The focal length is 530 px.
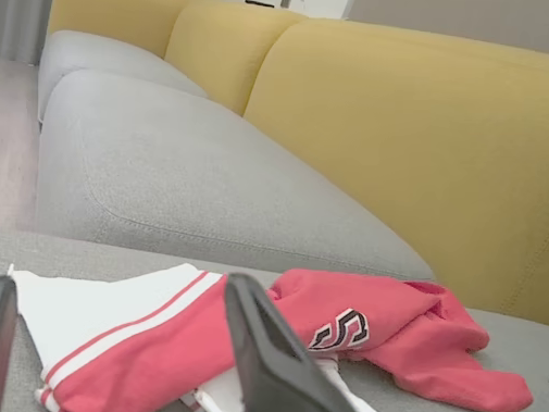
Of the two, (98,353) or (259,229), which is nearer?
(98,353)

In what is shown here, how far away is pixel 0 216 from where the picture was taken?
1.194 meters

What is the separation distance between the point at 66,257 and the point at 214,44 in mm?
1846

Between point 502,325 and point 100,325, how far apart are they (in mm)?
497

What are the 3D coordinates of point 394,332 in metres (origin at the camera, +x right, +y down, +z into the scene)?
(0.081, 0.090, 0.406)

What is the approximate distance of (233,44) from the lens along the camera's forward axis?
1.954m

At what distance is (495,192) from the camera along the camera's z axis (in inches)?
35.33

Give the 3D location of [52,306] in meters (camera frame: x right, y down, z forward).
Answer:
(-0.129, 0.059, 0.294)

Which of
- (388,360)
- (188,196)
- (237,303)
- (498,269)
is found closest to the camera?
(237,303)

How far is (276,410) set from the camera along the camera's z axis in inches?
3.29

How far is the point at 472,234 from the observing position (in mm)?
908

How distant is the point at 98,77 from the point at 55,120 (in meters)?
0.297

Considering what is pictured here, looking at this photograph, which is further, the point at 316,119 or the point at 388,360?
the point at 316,119

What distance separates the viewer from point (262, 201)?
796 millimetres

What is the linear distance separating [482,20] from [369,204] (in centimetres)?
63.1

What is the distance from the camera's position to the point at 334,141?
1.283 metres

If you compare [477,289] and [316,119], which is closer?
[477,289]

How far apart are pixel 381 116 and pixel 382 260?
435mm

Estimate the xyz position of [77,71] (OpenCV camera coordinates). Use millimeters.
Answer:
(-558, -398, 1492)

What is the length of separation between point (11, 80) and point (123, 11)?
2.254 feet

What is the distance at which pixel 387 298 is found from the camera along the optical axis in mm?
433

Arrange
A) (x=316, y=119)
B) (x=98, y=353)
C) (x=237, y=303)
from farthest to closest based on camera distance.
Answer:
1. (x=316, y=119)
2. (x=98, y=353)
3. (x=237, y=303)

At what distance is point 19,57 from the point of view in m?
3.250
